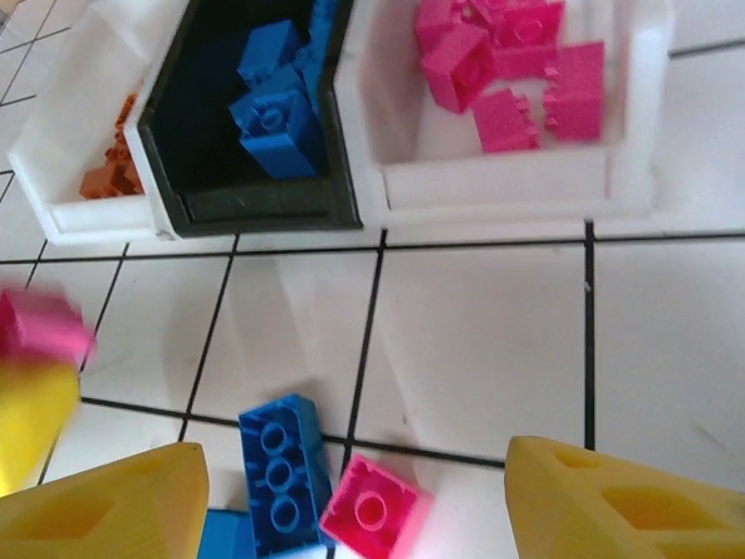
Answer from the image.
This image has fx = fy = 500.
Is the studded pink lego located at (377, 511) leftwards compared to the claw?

No

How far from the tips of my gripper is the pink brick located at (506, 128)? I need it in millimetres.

180 mm

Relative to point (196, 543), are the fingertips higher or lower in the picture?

Higher

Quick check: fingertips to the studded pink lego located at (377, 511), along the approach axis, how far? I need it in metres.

0.064 m

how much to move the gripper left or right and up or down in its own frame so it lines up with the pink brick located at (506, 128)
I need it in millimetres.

71 mm right and 36 mm up

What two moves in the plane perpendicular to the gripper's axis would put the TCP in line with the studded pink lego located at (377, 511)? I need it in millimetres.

11 mm right and 92 mm down

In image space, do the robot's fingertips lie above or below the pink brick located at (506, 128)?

Below

